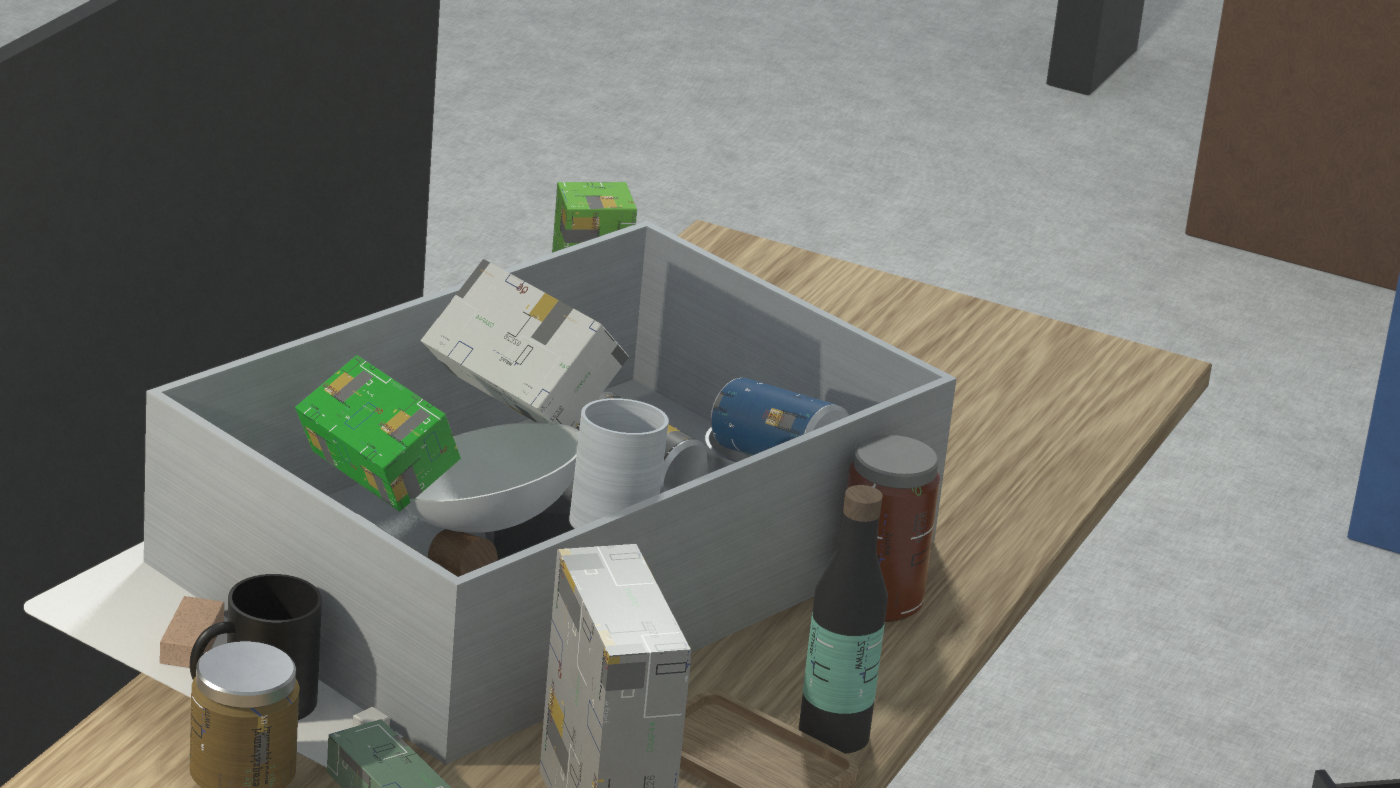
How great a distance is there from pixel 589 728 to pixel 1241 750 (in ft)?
6.249

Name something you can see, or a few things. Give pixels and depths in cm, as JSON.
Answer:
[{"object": "box", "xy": [378, 432], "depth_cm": 302.1}, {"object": "mug", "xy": [617, 457], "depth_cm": 296.3}]

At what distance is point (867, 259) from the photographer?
18.511ft

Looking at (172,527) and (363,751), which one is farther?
(172,527)

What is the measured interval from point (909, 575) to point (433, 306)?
0.507 meters

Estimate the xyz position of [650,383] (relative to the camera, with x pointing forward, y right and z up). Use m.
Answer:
(3.493, -0.049, 0.010)

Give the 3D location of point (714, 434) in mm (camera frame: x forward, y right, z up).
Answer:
(3231, 13, -37)

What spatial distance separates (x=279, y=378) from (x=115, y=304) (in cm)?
35.9

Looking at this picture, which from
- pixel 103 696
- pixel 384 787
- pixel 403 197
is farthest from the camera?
pixel 403 197

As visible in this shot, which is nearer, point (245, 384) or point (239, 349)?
point (245, 384)

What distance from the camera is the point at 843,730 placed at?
9.667 feet

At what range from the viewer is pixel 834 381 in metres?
3.306

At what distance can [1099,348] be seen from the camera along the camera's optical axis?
3670mm

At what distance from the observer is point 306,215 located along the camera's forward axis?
375.8 cm

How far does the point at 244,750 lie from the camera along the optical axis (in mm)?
2794

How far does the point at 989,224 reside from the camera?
19.031 ft

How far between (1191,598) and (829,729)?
1924mm

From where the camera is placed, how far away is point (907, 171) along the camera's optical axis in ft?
19.554
